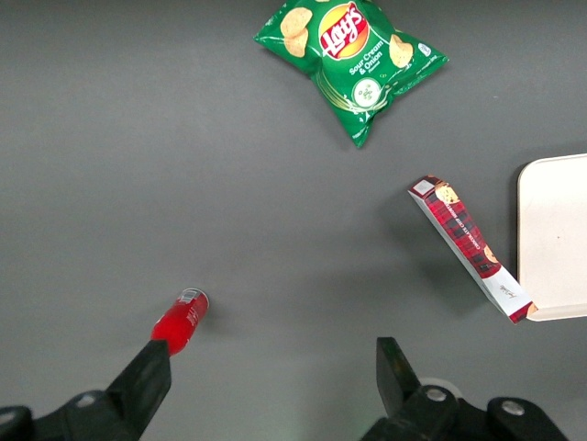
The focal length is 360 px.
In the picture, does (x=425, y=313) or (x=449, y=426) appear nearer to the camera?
(x=449, y=426)

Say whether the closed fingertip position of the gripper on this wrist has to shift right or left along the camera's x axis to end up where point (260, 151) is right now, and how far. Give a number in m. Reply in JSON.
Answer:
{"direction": "left", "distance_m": 0.043}

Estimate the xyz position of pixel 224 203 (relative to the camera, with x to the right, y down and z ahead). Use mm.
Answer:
(-113, -34, 560)

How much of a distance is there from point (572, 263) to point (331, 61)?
497 millimetres

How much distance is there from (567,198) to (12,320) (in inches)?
36.57

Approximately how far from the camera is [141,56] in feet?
1.69

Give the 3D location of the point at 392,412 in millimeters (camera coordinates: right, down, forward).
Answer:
(34, 66, 125)

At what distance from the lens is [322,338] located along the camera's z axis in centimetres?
60.8

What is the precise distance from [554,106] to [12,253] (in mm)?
877

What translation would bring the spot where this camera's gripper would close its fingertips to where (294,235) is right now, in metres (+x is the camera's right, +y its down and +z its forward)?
(0.010, -0.036, 0.406)

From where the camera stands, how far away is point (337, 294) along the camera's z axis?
59.0 centimetres

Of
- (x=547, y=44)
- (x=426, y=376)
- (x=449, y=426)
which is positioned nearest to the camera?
(x=449, y=426)

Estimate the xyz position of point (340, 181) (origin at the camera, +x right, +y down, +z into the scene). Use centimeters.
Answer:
(6.9, -6.8, 55.0)

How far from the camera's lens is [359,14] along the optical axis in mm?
432

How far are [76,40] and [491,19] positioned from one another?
59.2cm

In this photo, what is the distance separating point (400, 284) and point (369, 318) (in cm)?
7.8

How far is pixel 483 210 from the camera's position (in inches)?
21.93

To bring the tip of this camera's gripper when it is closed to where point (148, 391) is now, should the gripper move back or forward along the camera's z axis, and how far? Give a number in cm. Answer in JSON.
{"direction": "back", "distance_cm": 3.5}

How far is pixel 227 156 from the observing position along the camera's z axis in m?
0.54

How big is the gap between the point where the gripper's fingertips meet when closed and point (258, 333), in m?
0.47

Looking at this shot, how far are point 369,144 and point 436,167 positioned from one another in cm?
10.9

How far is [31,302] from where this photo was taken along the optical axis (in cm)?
59.8

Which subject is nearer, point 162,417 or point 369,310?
point 369,310

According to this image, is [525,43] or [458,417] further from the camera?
[525,43]

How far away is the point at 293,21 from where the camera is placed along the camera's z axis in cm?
44.8

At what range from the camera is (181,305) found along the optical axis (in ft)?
1.74

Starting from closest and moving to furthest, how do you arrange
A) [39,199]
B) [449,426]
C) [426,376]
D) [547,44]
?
1. [449,426]
2. [547,44]
3. [39,199]
4. [426,376]
